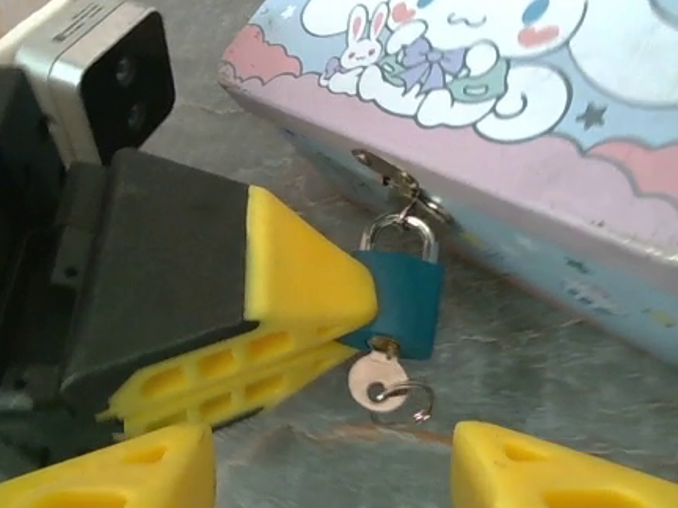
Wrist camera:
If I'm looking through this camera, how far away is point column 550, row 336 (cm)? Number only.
18.1

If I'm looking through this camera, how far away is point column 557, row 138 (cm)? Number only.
12.2

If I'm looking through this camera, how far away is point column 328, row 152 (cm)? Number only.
18.8

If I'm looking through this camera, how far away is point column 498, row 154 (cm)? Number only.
12.8

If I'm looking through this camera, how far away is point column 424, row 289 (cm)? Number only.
15.4

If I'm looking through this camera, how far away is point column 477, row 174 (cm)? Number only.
12.8

